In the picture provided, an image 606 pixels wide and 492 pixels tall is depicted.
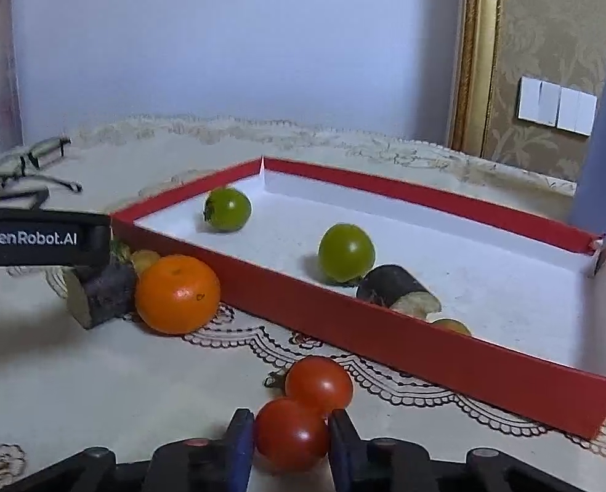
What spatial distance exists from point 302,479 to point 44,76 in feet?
4.53

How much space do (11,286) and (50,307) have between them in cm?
5.0

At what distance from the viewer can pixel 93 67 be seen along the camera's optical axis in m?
1.11

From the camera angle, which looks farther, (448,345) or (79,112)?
(79,112)

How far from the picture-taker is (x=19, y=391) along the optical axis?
0.604ft

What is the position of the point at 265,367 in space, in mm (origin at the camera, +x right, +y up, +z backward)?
(-18, -58, -214)

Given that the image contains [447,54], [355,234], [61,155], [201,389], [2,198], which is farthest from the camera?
[447,54]

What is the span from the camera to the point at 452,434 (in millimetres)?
178

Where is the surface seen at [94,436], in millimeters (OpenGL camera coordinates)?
(-87, -77, -166)

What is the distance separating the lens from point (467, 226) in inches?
14.02

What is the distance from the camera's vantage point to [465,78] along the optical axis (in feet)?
2.78

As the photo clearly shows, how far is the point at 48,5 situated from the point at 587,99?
137.7 cm

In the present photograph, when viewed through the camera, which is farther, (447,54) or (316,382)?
(447,54)

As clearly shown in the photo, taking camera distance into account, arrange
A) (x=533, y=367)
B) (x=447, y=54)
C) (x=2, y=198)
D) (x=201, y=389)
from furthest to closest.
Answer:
(x=447, y=54)
(x=2, y=198)
(x=201, y=389)
(x=533, y=367)

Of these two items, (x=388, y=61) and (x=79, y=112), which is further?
(x=79, y=112)

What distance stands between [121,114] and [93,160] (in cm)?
65.7

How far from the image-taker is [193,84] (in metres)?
1.08

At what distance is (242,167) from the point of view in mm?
413

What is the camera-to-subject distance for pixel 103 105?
1.15 meters

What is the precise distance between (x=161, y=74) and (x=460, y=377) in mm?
1106

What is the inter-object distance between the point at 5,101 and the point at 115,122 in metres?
0.68

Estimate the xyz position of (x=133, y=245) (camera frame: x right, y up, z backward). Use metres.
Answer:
(-0.109, 0.002, -0.284)

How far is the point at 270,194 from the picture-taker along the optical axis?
17.03 inches
